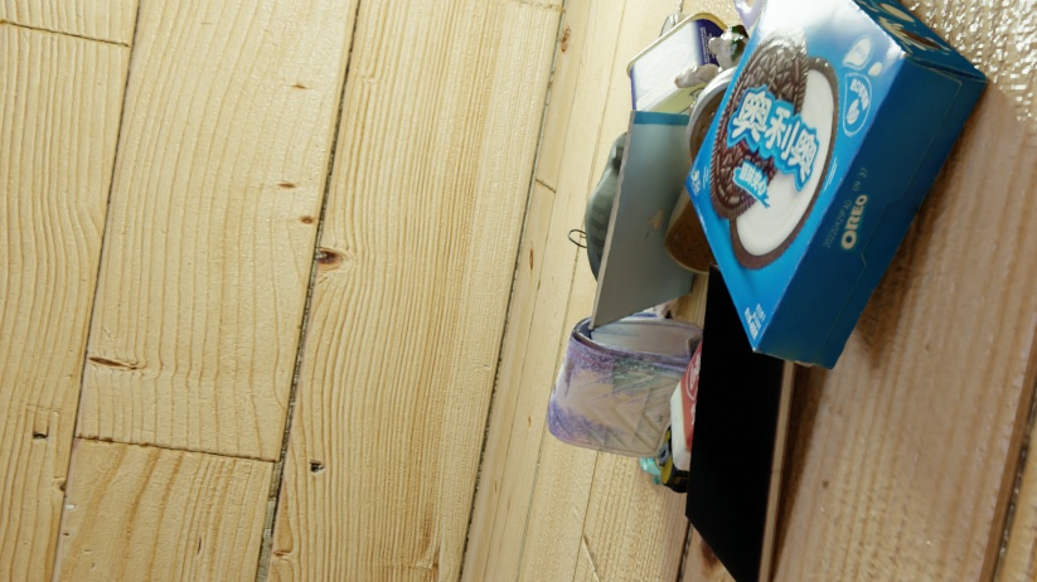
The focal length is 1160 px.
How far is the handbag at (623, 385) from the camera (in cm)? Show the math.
Edges: (642, 312), (598, 451)
Actual size ≈ 13.8 cm
Size in the image = √((642 - 598)² + (451 - 312)²) = 146 px
Distance = focal length · actual size / size in the image = 1160 · 13.8 / 146 = 109.6 cm
